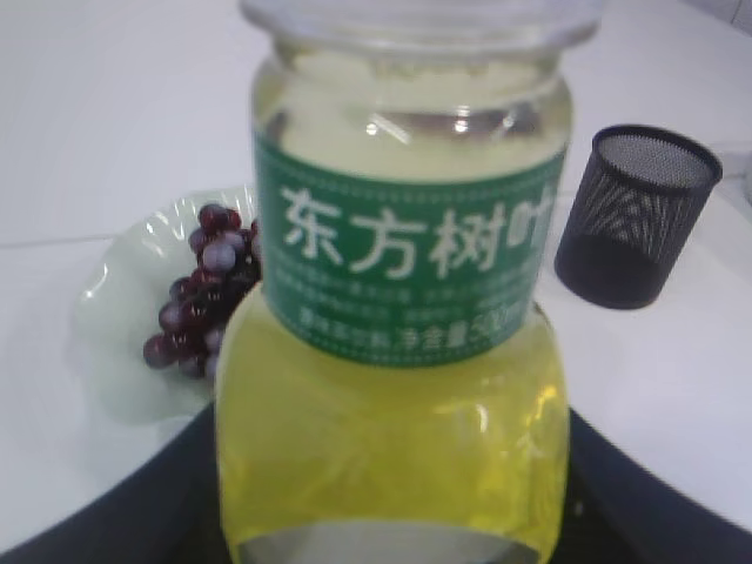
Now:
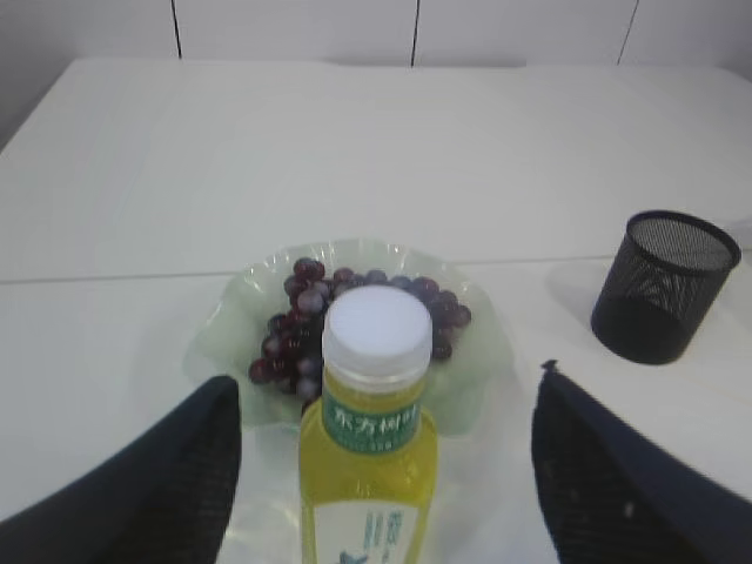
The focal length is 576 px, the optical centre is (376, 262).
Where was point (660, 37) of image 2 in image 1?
out of view
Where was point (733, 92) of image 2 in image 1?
[681, 27]
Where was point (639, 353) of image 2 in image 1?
[611, 297]
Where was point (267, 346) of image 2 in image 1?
[165, 316]
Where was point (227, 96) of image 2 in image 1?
[131, 45]
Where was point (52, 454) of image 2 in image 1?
out of view
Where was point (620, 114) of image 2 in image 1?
[569, 52]
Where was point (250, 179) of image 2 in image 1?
[157, 132]
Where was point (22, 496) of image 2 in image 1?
out of view
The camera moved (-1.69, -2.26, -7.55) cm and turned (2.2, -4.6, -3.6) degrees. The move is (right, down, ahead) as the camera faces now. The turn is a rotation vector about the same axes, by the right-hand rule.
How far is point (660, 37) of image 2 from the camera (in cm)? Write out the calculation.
Same point in image 1: out of view, so can't triangulate
Depth by eye ≈ 105.0 cm
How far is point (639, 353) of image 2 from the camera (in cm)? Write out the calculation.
Same point in image 1: (611, 297)
Lens distortion: small
Corrected for the turn = (611, 297) rotated by (-2.2, 4.6, 3.6) degrees = (664, 338)
Disparity in x = 664 − 639 = 25 px
Pixels from centre = 664 − 376 = 288 px
Depth = (focal length × move right − pixels from centre × move ahead) ÷ disparity = (576 × (-1.69) − 288 × (-7.55)) ÷ 25 = (-973.44 − (-2174.4)) ÷ 25 = 1200.96 ÷ 25 = 48.0 cm
